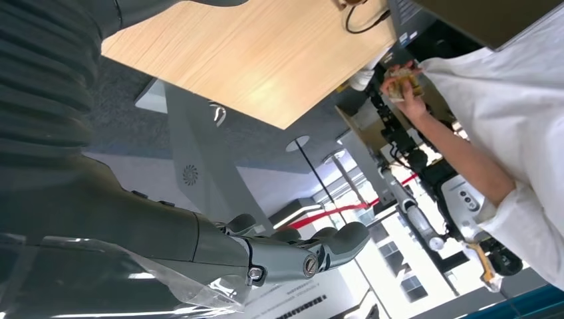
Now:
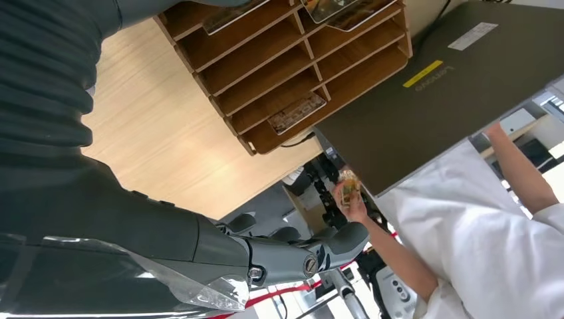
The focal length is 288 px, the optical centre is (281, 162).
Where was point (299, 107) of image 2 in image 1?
out of view
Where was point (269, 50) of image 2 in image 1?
out of view
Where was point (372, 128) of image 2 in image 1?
out of view
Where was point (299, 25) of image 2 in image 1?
out of view
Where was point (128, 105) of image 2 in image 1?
out of view
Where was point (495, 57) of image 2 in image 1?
out of view
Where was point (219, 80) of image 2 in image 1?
out of view
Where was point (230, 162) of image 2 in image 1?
[295, 56]
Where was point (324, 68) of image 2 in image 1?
out of view
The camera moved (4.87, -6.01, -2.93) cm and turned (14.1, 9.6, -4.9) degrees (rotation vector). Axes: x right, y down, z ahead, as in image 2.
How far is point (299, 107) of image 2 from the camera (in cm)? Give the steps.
In image 1: out of view, so can't triangulate
Depth by eye ≈ 28.5 cm
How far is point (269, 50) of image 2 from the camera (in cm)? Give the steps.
In image 1: out of view, so can't triangulate
Depth by eye ≈ 26.3 cm
